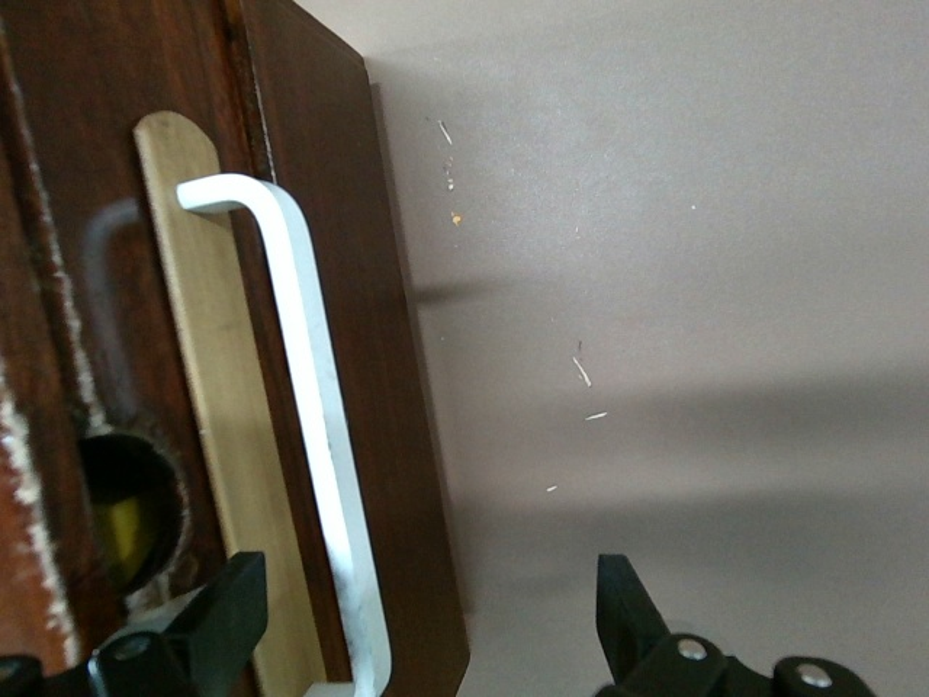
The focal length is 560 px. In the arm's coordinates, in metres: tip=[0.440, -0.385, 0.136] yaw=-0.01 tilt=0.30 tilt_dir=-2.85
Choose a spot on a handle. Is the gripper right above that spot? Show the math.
Handle: pixel (221, 192)
Spot straight below the gripper: (525, 424)
Gap right in the image: about -0.052 m
Gap up in the image: about 0.108 m
Image right, in the arm's axes = (cos(yaw), sin(yaw)) = (cos(-0.01), sin(-0.01)) = (1.000, -0.010)
Image up, in the arm's axes = (-sin(yaw), cos(yaw)) = (0.010, 1.000)
Move = gap right * image right + gap up * image up = -0.052 * (1.000, -0.010) + 0.108 * (0.010, 1.000) = (-0.051, 0.109) m
Target = tip + move = (0.440, -0.385) + (-0.051, 0.109) = (0.389, -0.276) m
Distance to move = sqrt((-0.051)^2 + 0.109^2) = 0.120 m
Lined up (within 0.02 m)? 0.120 >= 0.02, so no
